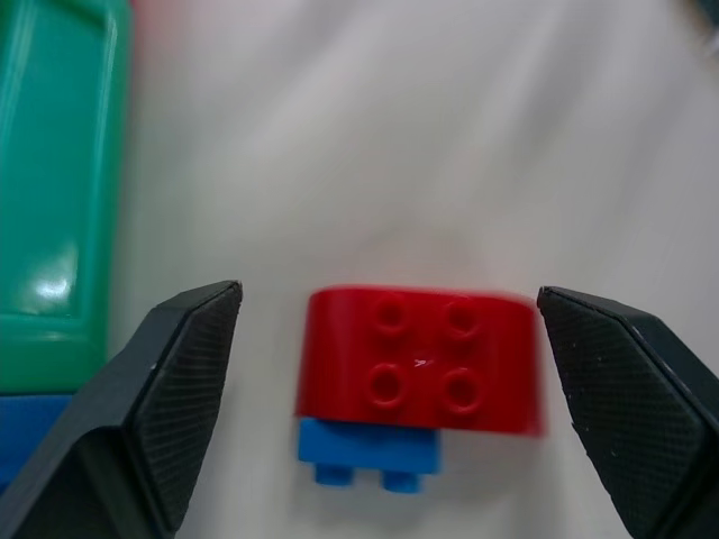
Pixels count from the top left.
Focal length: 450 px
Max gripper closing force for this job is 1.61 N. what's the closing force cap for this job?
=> The closing force cap is 1.61 N.
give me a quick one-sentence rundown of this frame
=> Two black gripper fingers sit either side of red and blue toy bricks on a pale surface, with green and blue plastic at the left edge.
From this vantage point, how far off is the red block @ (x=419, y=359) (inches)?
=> 3.9
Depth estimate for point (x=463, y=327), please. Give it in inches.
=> 3.9
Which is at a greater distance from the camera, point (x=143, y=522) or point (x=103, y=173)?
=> point (x=103, y=173)
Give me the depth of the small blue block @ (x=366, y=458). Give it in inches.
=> 3.9
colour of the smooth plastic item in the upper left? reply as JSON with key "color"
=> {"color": "green"}
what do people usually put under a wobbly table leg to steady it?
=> folded paper or cardboard
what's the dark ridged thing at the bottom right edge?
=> a gripper finger
